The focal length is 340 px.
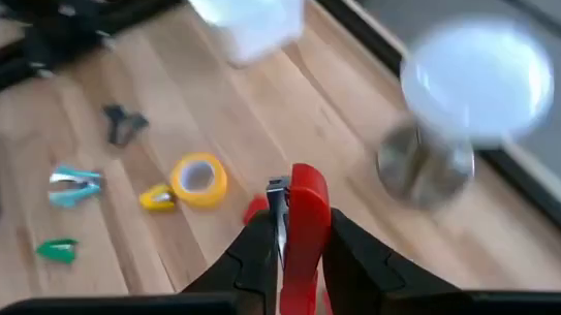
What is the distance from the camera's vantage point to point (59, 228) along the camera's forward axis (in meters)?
0.38

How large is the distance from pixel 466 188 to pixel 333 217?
0.33m

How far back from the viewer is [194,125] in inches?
17.08

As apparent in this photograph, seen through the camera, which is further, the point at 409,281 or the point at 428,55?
the point at 428,55

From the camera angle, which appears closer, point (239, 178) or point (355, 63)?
point (239, 178)

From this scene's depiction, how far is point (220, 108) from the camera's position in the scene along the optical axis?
1.449 ft

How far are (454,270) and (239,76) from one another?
34.5cm

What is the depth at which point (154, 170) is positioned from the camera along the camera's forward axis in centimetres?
40.7

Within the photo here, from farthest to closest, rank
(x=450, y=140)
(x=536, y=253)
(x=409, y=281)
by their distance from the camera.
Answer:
(x=536, y=253), (x=450, y=140), (x=409, y=281)

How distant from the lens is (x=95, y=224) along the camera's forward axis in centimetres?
38.1

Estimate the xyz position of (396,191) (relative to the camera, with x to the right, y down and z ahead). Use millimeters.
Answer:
(121, 36, 352)

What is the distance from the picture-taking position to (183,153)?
416mm

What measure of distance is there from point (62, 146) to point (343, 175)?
1.211 feet

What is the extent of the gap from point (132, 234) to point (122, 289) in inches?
2.31

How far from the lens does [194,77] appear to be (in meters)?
0.47

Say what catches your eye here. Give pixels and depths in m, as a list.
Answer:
- small red plastic stapler remover (303, 221): 0.093 m

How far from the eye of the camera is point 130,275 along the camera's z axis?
35.0 cm

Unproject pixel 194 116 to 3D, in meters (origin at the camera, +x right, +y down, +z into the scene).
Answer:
(-0.114, -0.055, 0.440)
